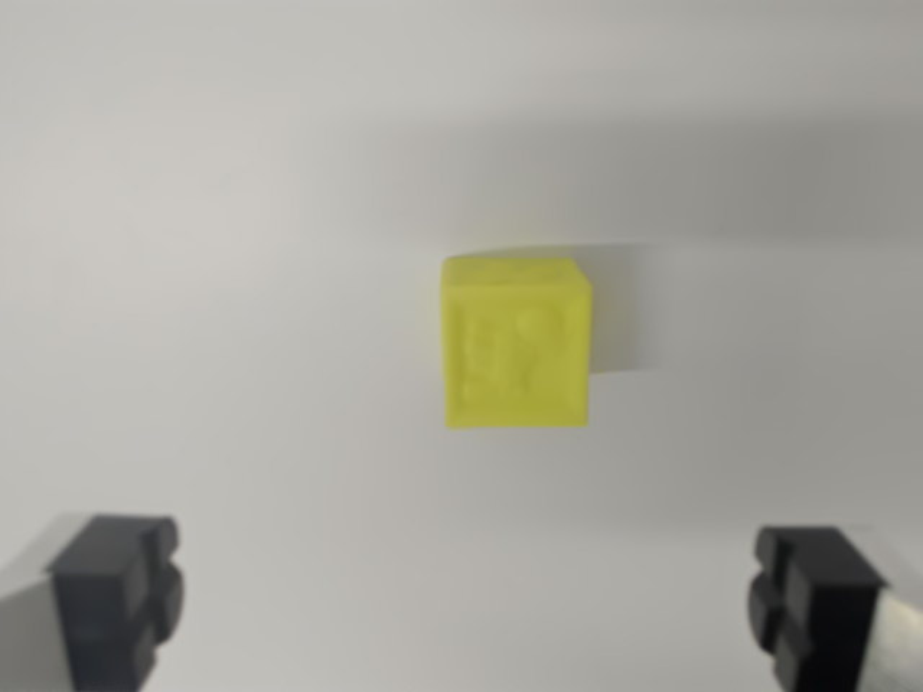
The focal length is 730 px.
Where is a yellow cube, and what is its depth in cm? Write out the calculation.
Position in the image: (517, 317)
Edge pixels: (443, 341), (589, 341)
Span in the image = 589 - 443 = 146 px
Real span ≈ 5.2 cm
Depth = focal length · real span / span in the image = 730 · 5.2 / 146 = 26.0 cm
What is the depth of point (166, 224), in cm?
30.1
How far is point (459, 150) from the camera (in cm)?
29.1
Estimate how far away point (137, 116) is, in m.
0.289
